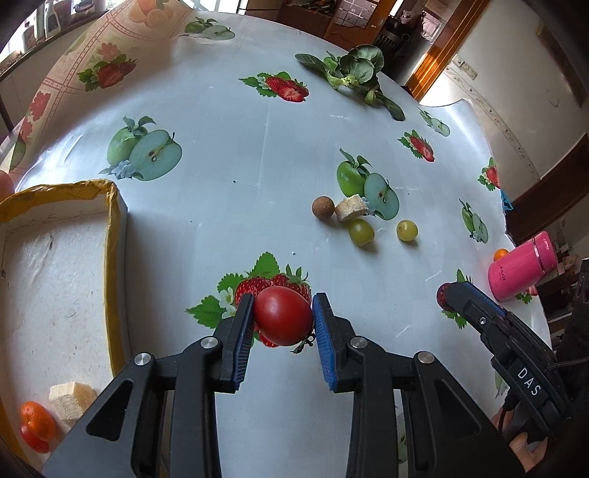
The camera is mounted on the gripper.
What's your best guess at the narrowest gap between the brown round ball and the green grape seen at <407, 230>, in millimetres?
85
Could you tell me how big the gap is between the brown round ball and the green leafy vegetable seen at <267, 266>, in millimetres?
55
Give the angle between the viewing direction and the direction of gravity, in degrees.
27
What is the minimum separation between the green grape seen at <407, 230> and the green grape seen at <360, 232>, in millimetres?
46
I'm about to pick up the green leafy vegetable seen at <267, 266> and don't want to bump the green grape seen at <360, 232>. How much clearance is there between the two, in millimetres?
76
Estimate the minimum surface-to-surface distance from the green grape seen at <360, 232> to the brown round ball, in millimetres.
21
